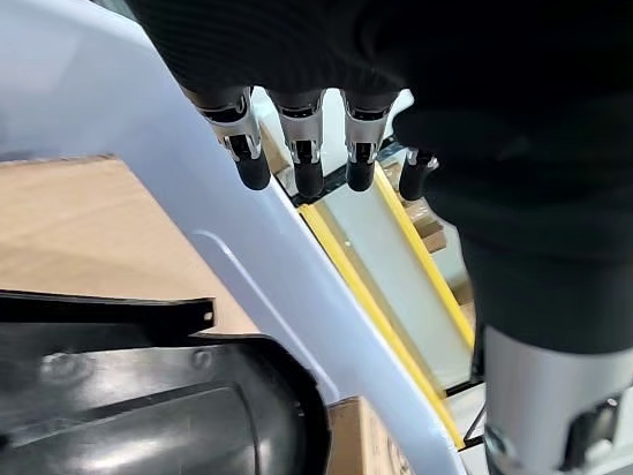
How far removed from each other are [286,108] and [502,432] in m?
0.13

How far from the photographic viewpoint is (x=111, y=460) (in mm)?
125

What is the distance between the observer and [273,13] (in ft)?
0.23

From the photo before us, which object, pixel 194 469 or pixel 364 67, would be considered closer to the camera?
pixel 364 67

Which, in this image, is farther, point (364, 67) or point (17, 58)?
point (17, 58)

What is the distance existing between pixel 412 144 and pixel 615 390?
5.4 cm

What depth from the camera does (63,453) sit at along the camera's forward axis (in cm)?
11.7

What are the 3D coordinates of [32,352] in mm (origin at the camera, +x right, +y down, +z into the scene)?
(-105, 43, 133)

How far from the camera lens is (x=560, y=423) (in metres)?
0.06

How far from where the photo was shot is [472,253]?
63 mm

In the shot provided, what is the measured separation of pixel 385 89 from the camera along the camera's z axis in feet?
0.31

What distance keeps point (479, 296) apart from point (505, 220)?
0.057 feet

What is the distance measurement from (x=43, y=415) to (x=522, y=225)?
6.11 inches

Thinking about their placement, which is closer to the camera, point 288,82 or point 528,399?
point 528,399

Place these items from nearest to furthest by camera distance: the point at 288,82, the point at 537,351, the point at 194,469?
the point at 537,351 → the point at 288,82 → the point at 194,469

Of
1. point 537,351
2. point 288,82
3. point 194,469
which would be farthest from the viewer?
point 194,469

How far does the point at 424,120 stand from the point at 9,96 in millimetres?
221

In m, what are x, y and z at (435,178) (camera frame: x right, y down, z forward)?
(0.021, -0.010, 0.065)

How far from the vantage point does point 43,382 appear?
0.13m

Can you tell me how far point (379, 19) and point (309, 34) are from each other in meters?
0.02

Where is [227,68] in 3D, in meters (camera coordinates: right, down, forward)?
(-0.020, -0.038, 0.088)

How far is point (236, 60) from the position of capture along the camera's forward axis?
0.276 feet

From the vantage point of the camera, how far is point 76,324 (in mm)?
151
